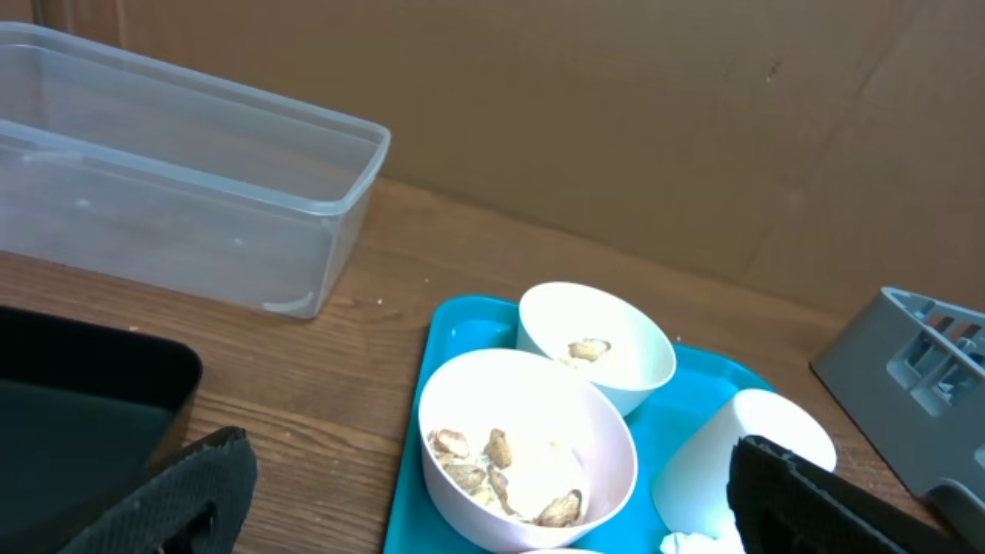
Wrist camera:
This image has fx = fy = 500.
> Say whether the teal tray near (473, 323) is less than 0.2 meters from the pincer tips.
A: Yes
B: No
B: No
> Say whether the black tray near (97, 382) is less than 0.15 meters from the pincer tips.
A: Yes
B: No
B: No
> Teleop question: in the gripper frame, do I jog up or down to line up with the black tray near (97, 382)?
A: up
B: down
B: down
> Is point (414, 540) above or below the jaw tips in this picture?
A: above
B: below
B: below
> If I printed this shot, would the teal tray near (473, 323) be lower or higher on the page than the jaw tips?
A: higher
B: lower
A: higher
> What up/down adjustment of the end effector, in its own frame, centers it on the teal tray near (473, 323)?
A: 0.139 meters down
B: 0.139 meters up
A: 0.139 meters down
